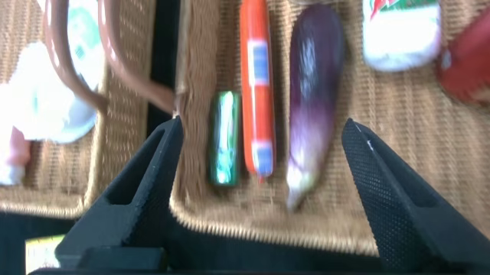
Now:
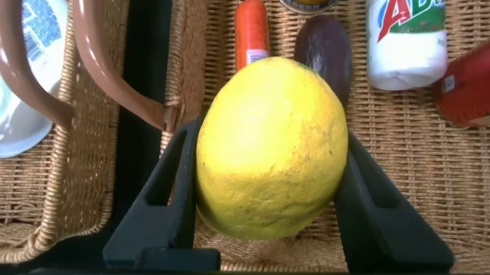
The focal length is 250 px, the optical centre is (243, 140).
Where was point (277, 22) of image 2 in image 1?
[281, 15]
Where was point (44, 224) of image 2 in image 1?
[89, 188]
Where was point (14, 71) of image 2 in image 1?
[64, 70]
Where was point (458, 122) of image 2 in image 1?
[465, 101]
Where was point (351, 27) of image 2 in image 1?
[352, 12]
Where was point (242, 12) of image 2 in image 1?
[245, 10]
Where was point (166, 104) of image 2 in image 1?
[176, 93]
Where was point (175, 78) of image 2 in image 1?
[183, 71]
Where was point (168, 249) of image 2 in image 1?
on the gripper
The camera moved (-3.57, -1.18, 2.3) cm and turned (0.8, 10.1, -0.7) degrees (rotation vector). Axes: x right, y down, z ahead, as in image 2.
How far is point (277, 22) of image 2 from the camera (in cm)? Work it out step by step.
In image 1: (281, 15)
Lens distortion: small
Corrected for the turn = (281, 15) rotated by (-0.8, -10.1, 0.7) degrees = (238, 21)
Parallax in x = 238 - 277 = -39 px
Pixels from centre = 238 - 243 = -5 px
Depth = (focal length * move right - pixels from centre * move ahead) / parallax = (250 * (-3.57) - (-5) * 2.3) / (-39) = (-892.5 - (-11.5)) / (-39) = -881 / (-39) = 22.6 cm
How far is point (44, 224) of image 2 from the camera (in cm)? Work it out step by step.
In image 1: (89, 188)
Lens distortion: small
Corrected for the turn = (89, 188) rotated by (-0.8, -10.1, 0.7) degrees = (19, 196)
Parallax in y = 196 - 224 = -28 px
Pixels from centre = 196 - 140 = 56 px
Depth = (focal length * move down - pixels from centre * move ahead) / parallax = (250 * (-1.18) - 56 * 2.3) / (-28) = (-295 - 128.8) / (-28) = -423.8 / (-28) = 15.1 cm
